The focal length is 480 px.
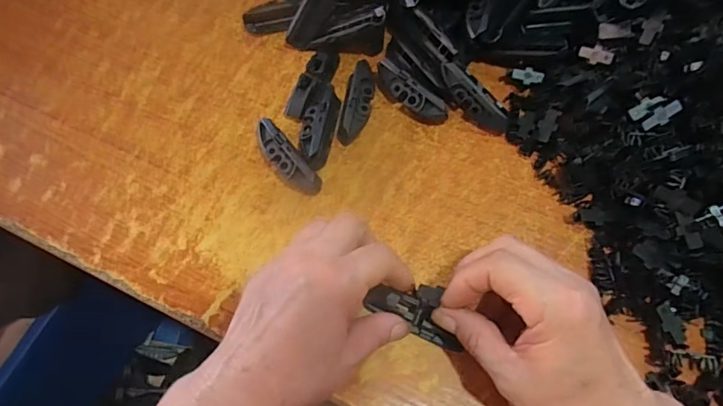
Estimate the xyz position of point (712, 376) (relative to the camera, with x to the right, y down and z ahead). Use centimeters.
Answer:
(22.7, 11.2, 30.8)

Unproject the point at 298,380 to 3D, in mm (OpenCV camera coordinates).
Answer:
(-32, 89, 238)

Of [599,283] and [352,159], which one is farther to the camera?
[352,159]

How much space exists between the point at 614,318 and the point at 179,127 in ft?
1.163

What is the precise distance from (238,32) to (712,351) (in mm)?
441

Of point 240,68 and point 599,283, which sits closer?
point 599,283

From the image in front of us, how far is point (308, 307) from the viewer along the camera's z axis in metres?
0.250

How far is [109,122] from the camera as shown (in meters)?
0.385

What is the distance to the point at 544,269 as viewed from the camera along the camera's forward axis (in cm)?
26.1

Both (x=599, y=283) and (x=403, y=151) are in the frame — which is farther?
(x=403, y=151)

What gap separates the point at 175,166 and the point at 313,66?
136 mm

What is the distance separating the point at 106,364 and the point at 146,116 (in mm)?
559

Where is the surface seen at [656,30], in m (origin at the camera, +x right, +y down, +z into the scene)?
(0.217, -0.127, 0.350)

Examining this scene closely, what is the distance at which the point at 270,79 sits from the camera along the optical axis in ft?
1.334

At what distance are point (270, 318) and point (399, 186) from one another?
0.516 feet

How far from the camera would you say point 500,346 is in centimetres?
26.7

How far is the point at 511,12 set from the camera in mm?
388

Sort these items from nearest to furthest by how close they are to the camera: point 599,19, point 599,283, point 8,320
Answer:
1. point 599,283
2. point 599,19
3. point 8,320

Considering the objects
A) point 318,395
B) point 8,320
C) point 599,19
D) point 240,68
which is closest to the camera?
point 318,395

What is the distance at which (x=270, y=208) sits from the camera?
0.358 m

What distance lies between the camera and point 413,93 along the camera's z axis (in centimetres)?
37.9

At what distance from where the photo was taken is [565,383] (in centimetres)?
23.7

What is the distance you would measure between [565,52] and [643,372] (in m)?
0.249
